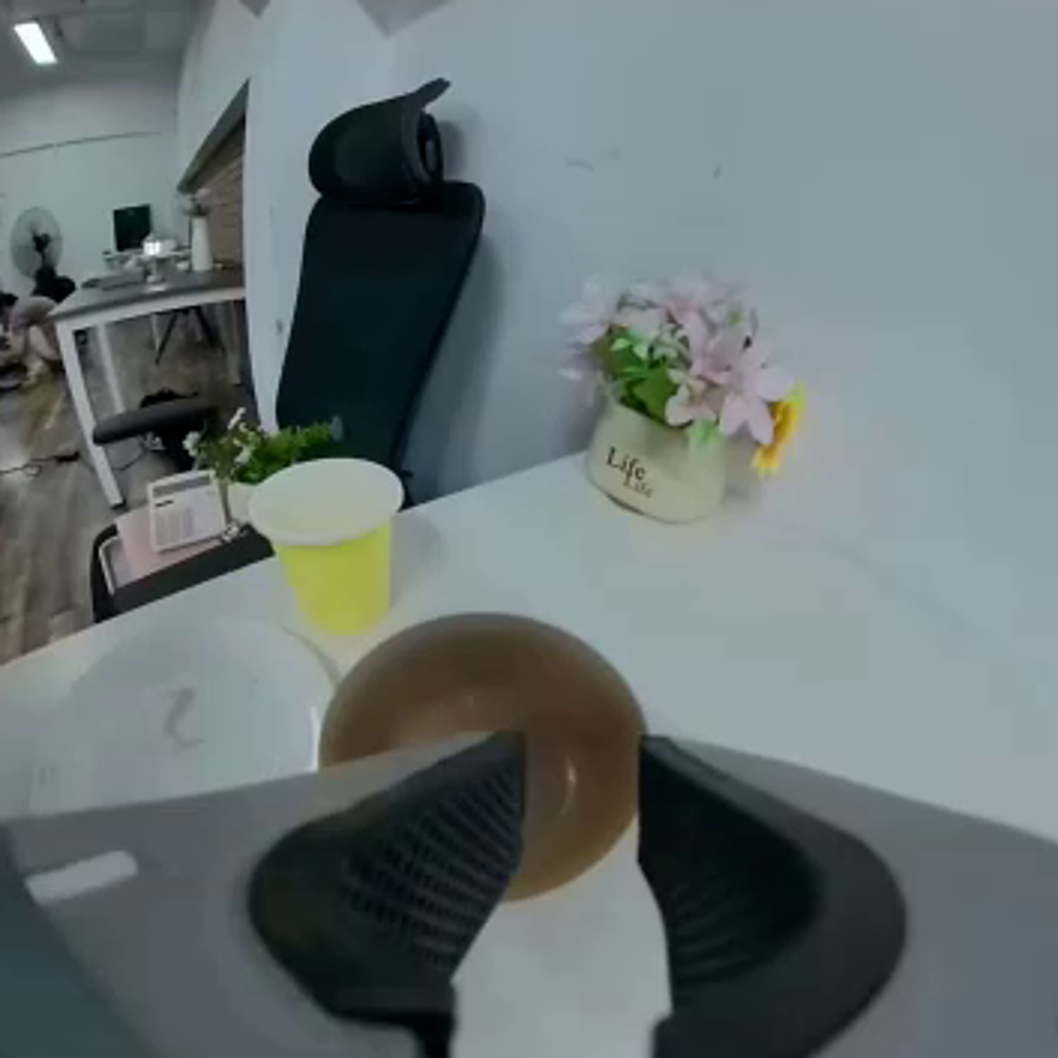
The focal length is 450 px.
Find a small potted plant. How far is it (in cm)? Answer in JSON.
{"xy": [684, 370], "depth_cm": 29.2}
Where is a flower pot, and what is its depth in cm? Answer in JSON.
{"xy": [672, 475], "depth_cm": 35.7}
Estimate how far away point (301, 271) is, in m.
0.703
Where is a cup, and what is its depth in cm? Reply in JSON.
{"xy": [325, 517], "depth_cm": 22.0}
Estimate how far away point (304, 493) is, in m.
0.217
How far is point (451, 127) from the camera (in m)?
0.538
